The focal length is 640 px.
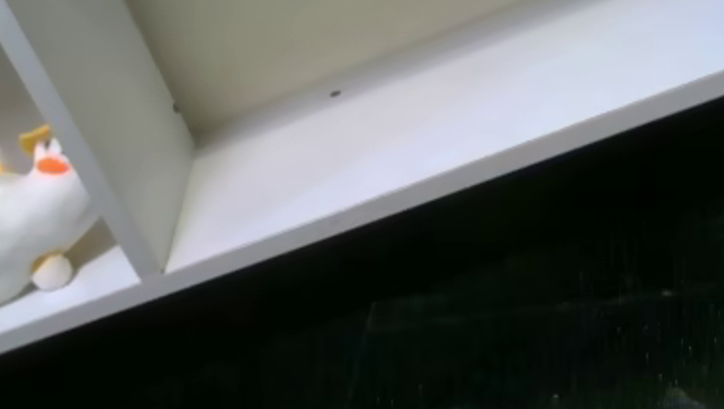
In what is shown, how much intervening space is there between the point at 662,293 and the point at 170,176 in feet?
0.895

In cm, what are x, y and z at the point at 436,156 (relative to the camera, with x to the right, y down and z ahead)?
(3.6, -2.4, 32.7)

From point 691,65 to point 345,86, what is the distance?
221 millimetres

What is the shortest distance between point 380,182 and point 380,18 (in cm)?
20.2

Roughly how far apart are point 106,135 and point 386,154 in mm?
146

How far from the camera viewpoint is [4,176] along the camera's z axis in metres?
0.332

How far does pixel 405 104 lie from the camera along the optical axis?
0.399 meters

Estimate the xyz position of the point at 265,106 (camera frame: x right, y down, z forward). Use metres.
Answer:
(-0.075, -0.076, 0.486)

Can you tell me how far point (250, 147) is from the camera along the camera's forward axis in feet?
1.391

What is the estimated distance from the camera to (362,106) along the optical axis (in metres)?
0.420

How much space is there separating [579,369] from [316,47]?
0.291m

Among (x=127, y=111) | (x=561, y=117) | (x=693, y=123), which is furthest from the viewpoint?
(x=693, y=123)

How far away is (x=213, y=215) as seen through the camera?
1.160 ft

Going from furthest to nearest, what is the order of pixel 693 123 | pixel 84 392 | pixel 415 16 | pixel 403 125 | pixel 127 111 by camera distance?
pixel 415 16 → pixel 693 123 → pixel 84 392 → pixel 403 125 → pixel 127 111

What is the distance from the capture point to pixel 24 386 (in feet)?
1.389

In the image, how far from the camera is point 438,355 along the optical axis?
337 mm

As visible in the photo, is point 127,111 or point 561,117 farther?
point 127,111

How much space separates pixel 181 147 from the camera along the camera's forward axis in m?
0.428

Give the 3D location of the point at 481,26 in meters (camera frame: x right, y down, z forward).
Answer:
(0.086, -0.130, 0.478)

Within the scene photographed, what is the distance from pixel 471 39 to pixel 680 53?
0.502 ft

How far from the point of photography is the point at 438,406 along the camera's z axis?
31.0 cm

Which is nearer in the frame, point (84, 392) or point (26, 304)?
point (26, 304)

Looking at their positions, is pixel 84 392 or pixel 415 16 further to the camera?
pixel 415 16
